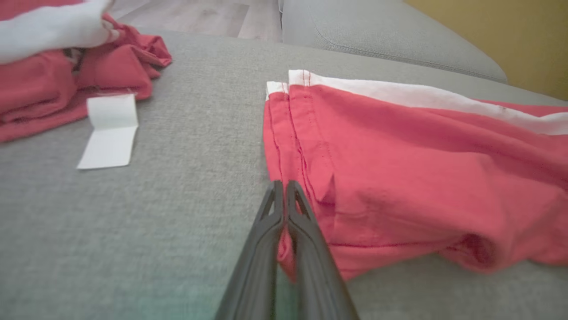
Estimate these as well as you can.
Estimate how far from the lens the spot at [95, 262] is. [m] Around 0.088 m.
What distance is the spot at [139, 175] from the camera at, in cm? Around 11.6 cm.
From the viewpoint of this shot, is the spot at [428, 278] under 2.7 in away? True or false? False.
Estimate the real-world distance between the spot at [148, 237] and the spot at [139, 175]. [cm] Around 3.7 cm.
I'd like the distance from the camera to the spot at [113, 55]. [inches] Around 5.5 in.
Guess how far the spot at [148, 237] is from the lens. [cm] Around 9.8 cm.
